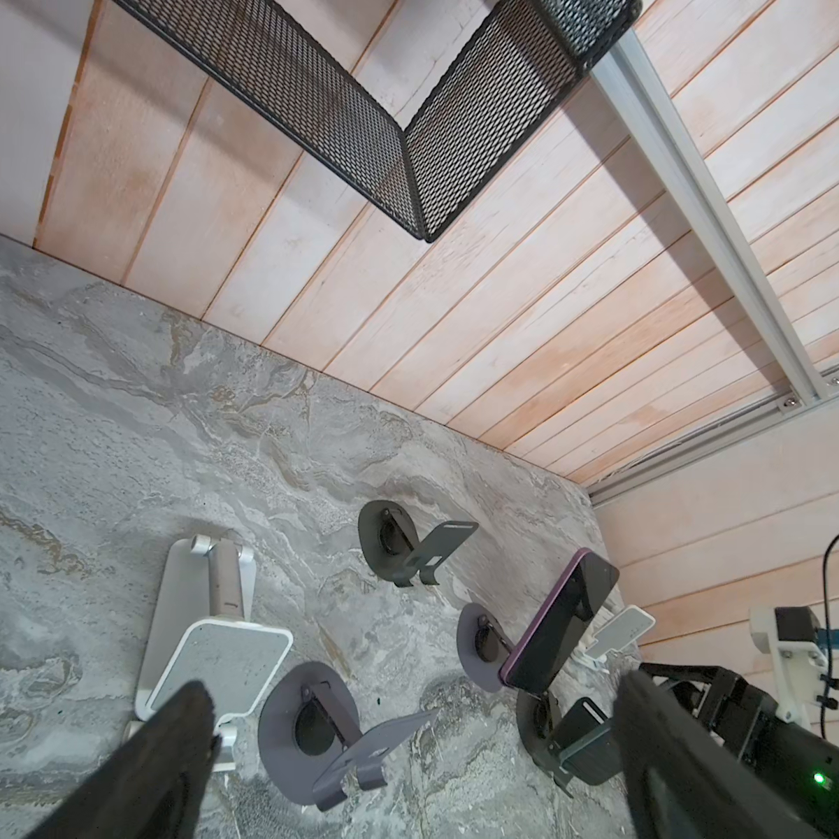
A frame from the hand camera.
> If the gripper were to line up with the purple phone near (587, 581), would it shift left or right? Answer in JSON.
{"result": "right"}
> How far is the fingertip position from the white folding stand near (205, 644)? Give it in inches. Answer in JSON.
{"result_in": 8.6}
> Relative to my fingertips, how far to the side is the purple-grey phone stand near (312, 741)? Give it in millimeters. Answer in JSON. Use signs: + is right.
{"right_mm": -72}
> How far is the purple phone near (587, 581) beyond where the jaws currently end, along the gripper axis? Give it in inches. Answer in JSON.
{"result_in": 11.3}
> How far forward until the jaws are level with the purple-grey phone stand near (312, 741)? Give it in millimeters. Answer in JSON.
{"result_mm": 157}
